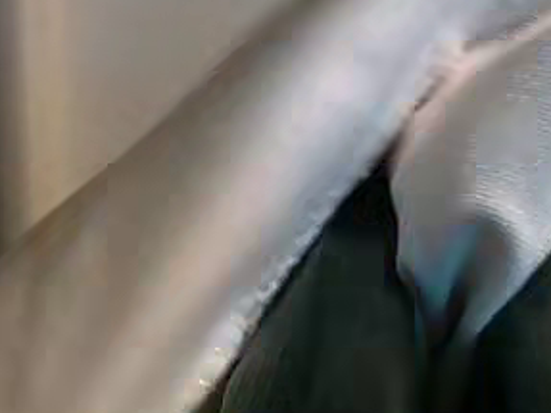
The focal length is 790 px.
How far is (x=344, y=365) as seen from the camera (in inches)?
2.41

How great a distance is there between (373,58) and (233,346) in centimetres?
3.2

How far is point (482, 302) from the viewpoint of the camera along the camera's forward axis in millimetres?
67

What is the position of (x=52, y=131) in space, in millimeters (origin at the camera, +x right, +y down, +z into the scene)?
(-98, -34, 354)

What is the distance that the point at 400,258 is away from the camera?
70 millimetres

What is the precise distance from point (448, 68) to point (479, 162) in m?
0.017

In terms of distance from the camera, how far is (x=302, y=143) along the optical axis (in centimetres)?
7.7

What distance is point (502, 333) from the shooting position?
0.065 m

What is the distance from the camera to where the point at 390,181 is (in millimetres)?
75

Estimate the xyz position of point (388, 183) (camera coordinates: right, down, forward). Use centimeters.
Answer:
(1.1, -0.2, 7.6)

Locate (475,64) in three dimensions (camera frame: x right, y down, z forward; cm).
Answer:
(2.0, -1.4, 7.5)

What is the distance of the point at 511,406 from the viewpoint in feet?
0.204

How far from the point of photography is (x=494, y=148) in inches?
2.60

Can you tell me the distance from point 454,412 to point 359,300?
0.015m

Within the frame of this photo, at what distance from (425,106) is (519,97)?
0.45 inches

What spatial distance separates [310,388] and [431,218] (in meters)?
0.018

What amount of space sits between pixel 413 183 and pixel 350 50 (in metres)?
0.017

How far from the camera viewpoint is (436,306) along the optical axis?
6.9 cm
